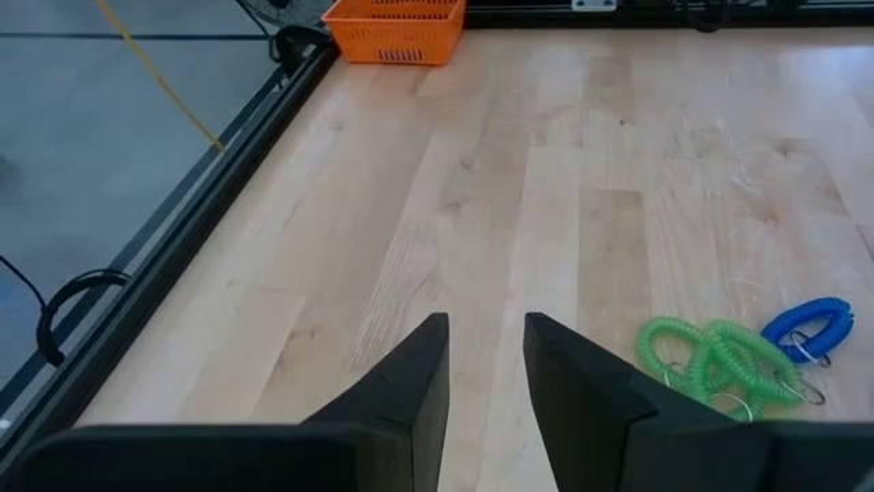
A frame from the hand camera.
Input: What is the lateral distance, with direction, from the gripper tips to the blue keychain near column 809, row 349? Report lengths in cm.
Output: 20cm to the right
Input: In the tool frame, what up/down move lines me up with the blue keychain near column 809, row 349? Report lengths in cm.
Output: 8cm down
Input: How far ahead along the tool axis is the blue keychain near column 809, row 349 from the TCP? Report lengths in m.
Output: 0.12m
